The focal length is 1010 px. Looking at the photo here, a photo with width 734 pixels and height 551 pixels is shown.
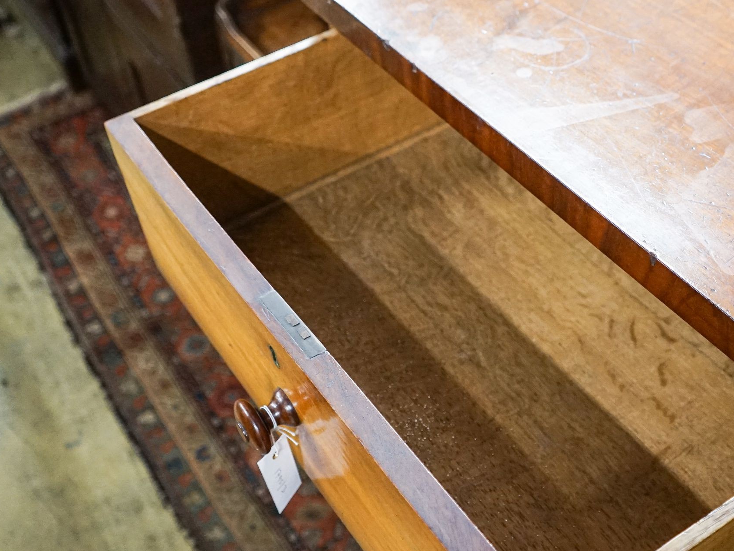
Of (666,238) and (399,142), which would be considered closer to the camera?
(666,238)

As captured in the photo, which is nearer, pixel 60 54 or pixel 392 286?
pixel 392 286

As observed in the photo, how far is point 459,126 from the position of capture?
2.20ft

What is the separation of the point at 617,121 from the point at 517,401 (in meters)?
0.24

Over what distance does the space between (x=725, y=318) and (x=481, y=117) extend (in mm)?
214

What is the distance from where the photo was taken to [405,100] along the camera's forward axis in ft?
3.12

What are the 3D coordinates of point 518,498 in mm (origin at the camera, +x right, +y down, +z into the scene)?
(105, 154, 690)

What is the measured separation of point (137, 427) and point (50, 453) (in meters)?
0.11

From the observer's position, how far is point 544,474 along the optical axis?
702 mm

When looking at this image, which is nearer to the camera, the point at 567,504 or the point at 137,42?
the point at 567,504

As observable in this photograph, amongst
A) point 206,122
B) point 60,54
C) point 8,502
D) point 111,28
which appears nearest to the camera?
point 206,122

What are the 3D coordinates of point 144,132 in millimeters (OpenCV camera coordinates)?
(-164, -106, 774)

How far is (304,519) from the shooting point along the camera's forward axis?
3.78 feet

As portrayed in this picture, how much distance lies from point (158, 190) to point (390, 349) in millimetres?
220

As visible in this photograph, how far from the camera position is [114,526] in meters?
1.18

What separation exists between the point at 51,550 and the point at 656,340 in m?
0.74

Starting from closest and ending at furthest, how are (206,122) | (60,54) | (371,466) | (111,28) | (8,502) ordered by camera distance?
(371,466), (206,122), (8,502), (111,28), (60,54)

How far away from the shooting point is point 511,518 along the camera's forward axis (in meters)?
0.68

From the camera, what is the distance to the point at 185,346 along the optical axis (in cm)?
136

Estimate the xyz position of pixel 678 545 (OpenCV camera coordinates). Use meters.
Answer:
(0.15, 0.13, 0.48)

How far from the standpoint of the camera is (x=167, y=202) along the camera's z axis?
2.27 ft

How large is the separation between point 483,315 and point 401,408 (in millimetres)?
114

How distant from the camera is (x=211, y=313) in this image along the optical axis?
2.49 ft
